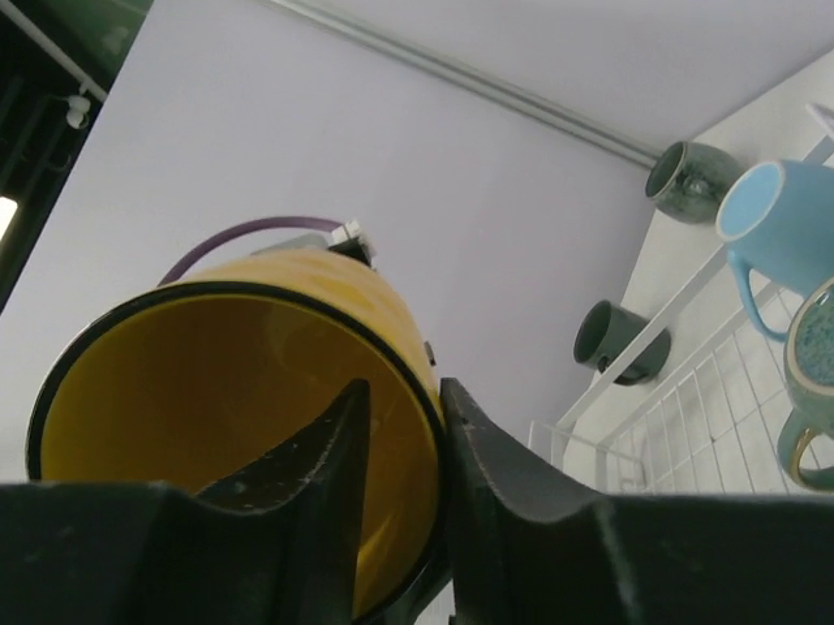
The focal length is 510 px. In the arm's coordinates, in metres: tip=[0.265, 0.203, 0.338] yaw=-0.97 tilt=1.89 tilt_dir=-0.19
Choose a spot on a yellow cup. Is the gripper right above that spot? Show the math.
Yellow cup: pixel (206, 370)
Spot straight below the gripper: (404, 386)
Gap right in the picture ≈ -0.021 m
Gap up in the picture ≈ 0.002 m
Picture right, in the arm's axes = (cos(yaw), sin(yaw)) = (cos(-0.97), sin(-0.97)) = (0.565, -0.825)
Picture up, in the arm's axes = (-sin(yaw), cos(yaw)) = (0.825, 0.565)
Move = gap right × picture right + gap up × picture up = -0.021 × (0.565, -0.825) + 0.002 × (0.825, 0.565) = (-0.010, 0.018) m
New position = tip + move = (0.265, 0.203) + (-0.010, 0.018) = (0.255, 0.221) m
Distance to move = √((-0.010)² + 0.018²) = 0.021 m
Lined up (within 0.02 m)? 0.021 ≥ 0.02, so no
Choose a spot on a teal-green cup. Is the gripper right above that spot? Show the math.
Teal-green cup: pixel (809, 348)
Spot straight below the gripper: (404, 386)
Gap right in the picture ≈ 0.090 m
Gap up in the picture ≈ 0.110 m
Picture right, in the arm's axes = (cos(yaw), sin(yaw)) = (cos(-0.97), sin(-0.97)) = (0.565, -0.825)
Picture up, in the arm's axes = (-sin(yaw), cos(yaw)) = (0.825, 0.565)
Move = gap right × picture right + gap up × picture up = 0.090 × (0.565, -0.825) + 0.110 × (0.825, 0.565) = (0.142, -0.012) m
New position = tip + move = (0.265, 0.203) + (0.142, -0.012) = (0.407, 0.191) m
Distance to move = √(0.142² + (-0.012)²) = 0.143 m
Lined up (within 0.02 m)? 0.143 ≥ 0.02, so no
